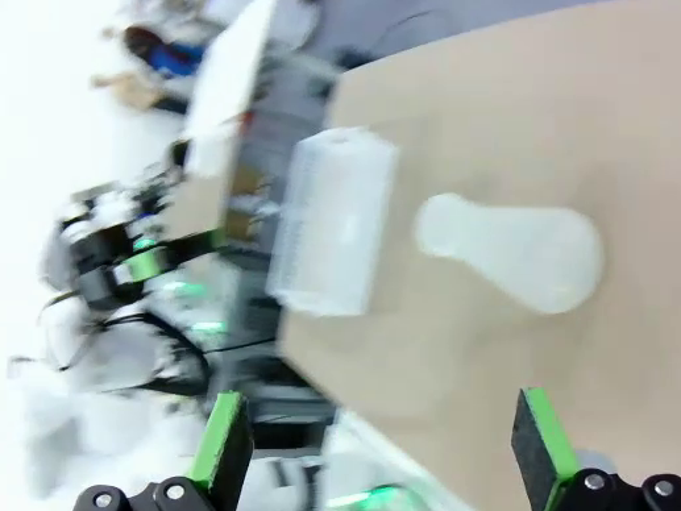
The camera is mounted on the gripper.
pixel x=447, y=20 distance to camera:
208.6 cm
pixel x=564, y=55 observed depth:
46.9 cm
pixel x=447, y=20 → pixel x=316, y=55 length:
147.5 cm
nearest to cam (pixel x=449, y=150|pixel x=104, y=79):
Pixel x=449, y=150
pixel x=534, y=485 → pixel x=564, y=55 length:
50.8 cm
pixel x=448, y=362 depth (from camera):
54.9 cm
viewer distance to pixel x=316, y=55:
334.4 cm
